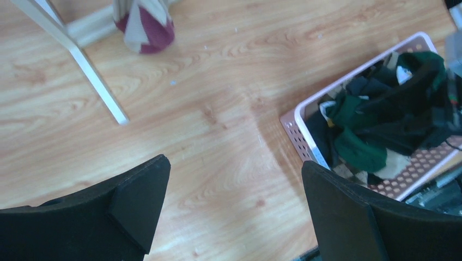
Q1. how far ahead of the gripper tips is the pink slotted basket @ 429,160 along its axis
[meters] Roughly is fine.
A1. 0.15 meters

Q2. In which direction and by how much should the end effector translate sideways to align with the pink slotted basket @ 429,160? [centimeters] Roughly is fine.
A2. right: 33 centimeters

